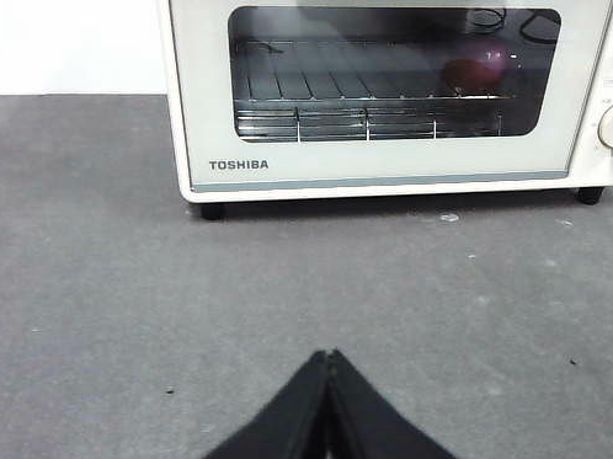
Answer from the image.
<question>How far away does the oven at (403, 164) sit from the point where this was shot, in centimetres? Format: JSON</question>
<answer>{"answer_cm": 41.8}</answer>
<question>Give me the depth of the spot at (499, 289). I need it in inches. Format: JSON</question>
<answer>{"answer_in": 14.4}</answer>
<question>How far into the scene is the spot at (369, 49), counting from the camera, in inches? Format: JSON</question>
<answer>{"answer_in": 14.7}</answer>
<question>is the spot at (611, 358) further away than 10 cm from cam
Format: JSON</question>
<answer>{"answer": true}</answer>
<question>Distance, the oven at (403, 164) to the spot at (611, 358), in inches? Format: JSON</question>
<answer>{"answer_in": 7.6}</answer>
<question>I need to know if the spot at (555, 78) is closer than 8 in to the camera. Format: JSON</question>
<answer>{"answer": false}</answer>
